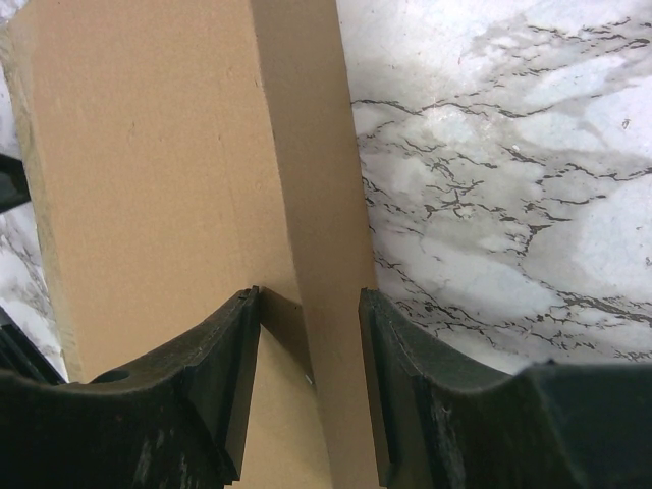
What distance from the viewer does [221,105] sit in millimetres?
141

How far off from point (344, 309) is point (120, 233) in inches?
4.42

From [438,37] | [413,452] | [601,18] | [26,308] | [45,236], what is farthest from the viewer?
[26,308]

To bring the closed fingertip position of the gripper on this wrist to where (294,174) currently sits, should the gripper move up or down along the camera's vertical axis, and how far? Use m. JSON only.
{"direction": "up", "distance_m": 0.045}

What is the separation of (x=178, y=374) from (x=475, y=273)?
0.130 m

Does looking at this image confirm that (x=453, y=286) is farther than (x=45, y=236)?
No

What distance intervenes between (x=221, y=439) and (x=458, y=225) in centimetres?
12.1

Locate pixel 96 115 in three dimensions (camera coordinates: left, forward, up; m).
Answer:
(0.107, 0.182, 0.061)

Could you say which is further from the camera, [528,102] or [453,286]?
[453,286]

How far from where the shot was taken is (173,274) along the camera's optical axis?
0.560 ft

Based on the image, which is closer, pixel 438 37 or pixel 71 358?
pixel 438 37

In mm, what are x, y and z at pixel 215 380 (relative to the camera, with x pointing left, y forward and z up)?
(26, 90, -30)

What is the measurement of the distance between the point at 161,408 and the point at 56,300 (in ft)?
0.707

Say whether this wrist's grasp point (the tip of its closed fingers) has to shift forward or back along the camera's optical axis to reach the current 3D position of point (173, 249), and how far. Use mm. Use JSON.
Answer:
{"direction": "forward", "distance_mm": 19}

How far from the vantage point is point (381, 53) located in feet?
0.565

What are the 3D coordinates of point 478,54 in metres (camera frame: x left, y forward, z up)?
(-0.058, 0.153, 0.074)

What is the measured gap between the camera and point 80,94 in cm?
18.6

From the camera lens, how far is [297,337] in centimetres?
13.8

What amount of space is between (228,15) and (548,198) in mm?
132

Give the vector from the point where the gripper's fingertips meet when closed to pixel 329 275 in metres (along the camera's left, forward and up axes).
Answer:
(-0.006, 0.003, 0.009)

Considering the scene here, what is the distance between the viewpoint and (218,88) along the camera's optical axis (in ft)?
0.462

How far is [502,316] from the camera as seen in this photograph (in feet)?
0.536

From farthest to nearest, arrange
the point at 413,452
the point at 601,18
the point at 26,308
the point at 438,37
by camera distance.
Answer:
the point at 26,308
the point at 438,37
the point at 601,18
the point at 413,452

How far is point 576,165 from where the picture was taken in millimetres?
142

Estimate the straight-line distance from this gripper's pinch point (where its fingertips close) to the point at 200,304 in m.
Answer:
0.050

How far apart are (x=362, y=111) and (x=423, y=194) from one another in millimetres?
47

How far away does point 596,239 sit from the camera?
142 mm
